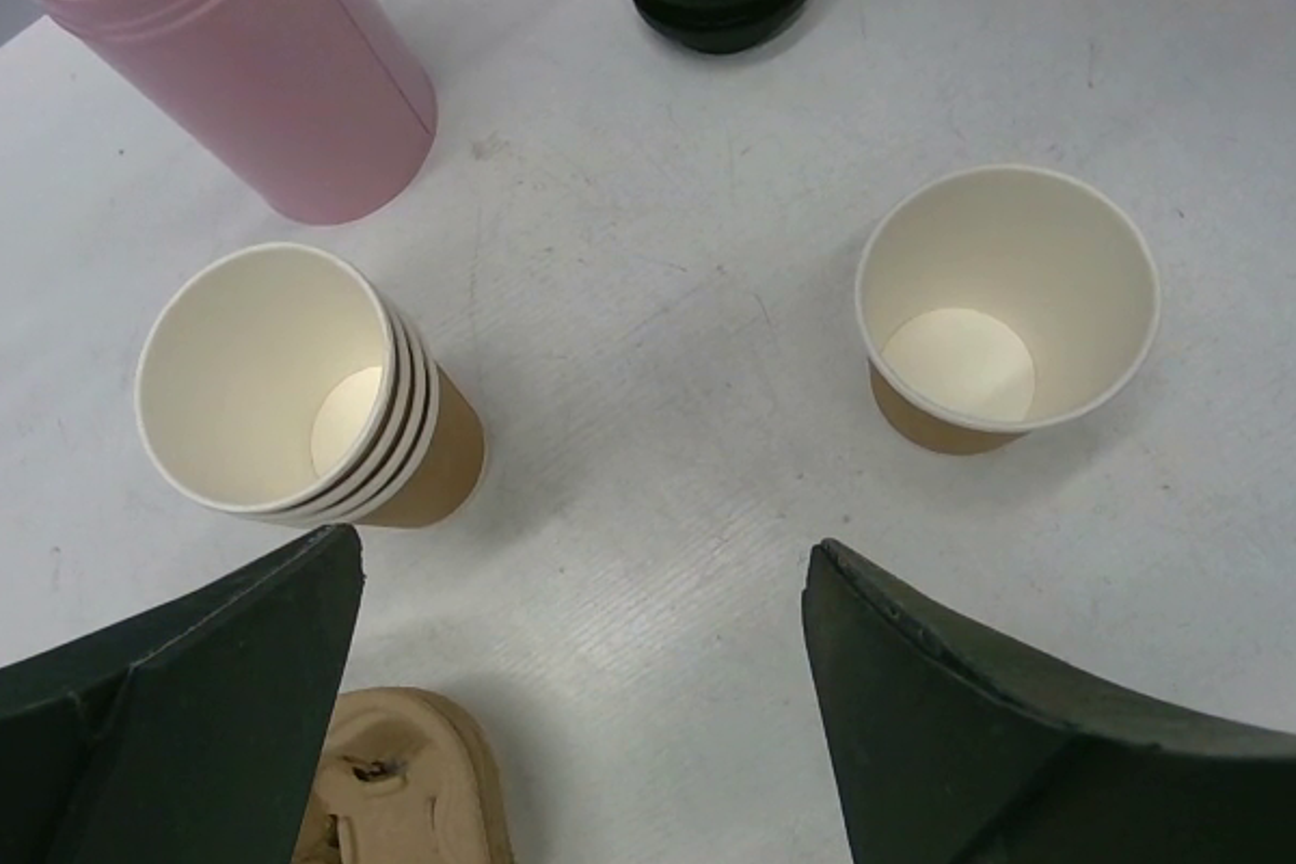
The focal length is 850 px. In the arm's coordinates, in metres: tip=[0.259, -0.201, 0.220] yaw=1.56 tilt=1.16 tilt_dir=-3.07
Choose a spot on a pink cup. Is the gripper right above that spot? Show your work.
Pink cup: pixel (258, 35)
Where the gripper would land: (698, 628)
Offset right in the image: about -0.145 m
Offset up in the image: about 0.205 m
Image right, in the arm's axes = (cos(yaw), sin(yaw)) = (cos(1.56), sin(1.56)) = (0.011, 1.000)
Image up, in the arm's axes = (-sin(yaw), cos(yaw)) = (-1.000, 0.011)
Move = offset right * image right + offset up * image up = -0.145 * (0.011, 1.000) + 0.205 * (-1.000, 0.011) = (-0.207, -0.143) m
New position = tip + move = (0.259, -0.201) + (-0.207, -0.143) = (0.052, -0.344) m
Distance to move = sqrt((-0.207)^2 + (-0.143)^2) = 0.252 m
Lined up (within 0.02 m)? 0.252 >= 0.02, so no
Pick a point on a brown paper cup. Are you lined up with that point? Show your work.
Brown paper cup: pixel (446, 478)
Where the gripper would land: (698, 628)
Offset right in the image: about -0.092 m
Offset up in the image: about 0.054 m
Image right, in the arm's axes = (cos(yaw), sin(yaw)) = (cos(1.56), sin(1.56)) = (0.011, 1.000)
Image up, in the arm's axes = (-sin(yaw), cos(yaw)) = (-1.000, 0.011)
Move = offset right * image right + offset up * image up = -0.092 * (0.011, 1.000) + 0.054 * (-1.000, 0.011) = (-0.055, -0.091) m
New position = tip + move = (0.259, -0.201) + (-0.055, -0.091) = (0.204, -0.292) m
Distance to move = sqrt((-0.055)^2 + (-0.091)^2) = 0.106 m
Lined up (within 0.02 m)? 0.106 >= 0.02, so no
